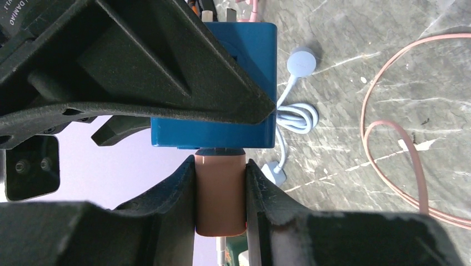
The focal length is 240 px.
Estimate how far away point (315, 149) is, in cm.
35.6
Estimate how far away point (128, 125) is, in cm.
17.2
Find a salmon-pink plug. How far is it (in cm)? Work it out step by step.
Pixel: (221, 194)
Edges: (220, 155), (220, 236)
Span in pixels = 236 − 155 = 81 px
Actual span ≈ 4.0 cm
Distance = focal length × actual span ÷ span in pixels = 240 × 4.0 ÷ 81 = 11.9 cm
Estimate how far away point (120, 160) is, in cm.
68.5
